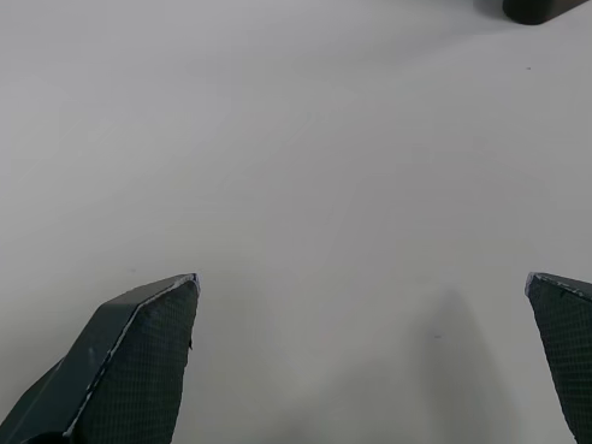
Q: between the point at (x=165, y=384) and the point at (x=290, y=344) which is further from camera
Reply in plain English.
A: Farther: the point at (x=290, y=344)
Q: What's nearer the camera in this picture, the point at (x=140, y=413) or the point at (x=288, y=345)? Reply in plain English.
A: The point at (x=140, y=413) is closest.
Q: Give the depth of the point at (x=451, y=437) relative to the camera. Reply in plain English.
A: The point at (x=451, y=437) sits about 0.103 metres away.
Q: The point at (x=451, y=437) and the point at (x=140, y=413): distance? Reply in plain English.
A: About 0.069 metres apart.
